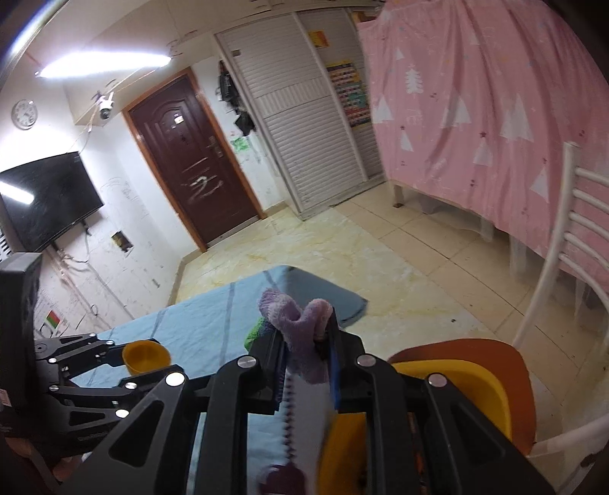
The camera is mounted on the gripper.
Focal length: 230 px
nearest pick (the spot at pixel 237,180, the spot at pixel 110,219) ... The spot at pixel 110,219
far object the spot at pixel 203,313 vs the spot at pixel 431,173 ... The spot at pixel 431,173
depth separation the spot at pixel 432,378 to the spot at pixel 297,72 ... 146.8 cm
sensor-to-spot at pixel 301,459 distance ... 12.8 cm
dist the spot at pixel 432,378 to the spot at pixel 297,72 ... 221.2 cm
